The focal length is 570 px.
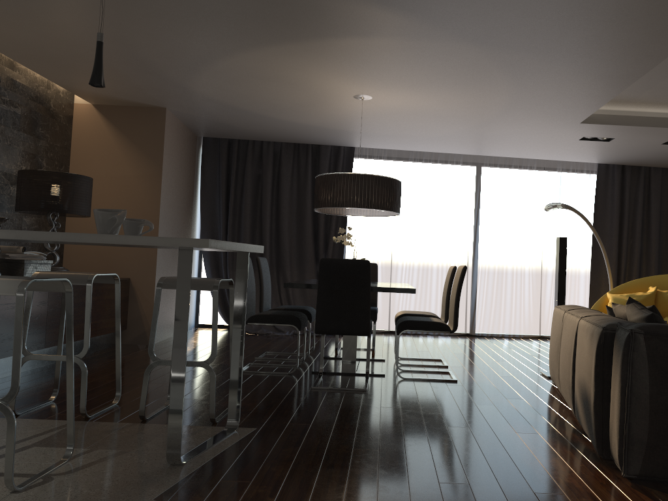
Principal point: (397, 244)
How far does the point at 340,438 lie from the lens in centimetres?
304

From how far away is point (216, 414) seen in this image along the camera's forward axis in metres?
3.39

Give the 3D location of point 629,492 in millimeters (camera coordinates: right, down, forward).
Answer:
(990, 1057, 2452)

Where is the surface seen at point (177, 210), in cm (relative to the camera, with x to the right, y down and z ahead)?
(-255, -40, 669)

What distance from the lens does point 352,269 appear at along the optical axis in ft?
13.8

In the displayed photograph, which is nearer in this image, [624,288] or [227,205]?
[624,288]

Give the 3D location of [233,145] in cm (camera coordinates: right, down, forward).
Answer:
(-219, -132, 766)

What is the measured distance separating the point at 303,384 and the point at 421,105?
112 inches

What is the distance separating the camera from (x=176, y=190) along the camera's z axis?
21.6 ft

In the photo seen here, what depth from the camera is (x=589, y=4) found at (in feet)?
11.0

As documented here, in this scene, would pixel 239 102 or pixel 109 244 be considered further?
pixel 239 102

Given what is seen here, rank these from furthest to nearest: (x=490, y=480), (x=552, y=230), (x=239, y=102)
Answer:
1. (x=552, y=230)
2. (x=239, y=102)
3. (x=490, y=480)

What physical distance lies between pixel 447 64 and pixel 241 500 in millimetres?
3406

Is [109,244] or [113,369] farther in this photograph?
[113,369]

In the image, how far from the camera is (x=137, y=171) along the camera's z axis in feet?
19.8

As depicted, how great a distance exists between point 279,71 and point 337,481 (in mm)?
3454

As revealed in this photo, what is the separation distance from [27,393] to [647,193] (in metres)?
7.69

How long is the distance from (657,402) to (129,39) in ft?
13.7

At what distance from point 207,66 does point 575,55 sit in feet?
9.54

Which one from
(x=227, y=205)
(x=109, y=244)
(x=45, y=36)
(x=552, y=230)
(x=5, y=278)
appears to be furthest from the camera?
(x=552, y=230)

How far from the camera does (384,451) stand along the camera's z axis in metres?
2.84

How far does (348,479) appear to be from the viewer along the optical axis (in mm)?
2445

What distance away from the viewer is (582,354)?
325 centimetres
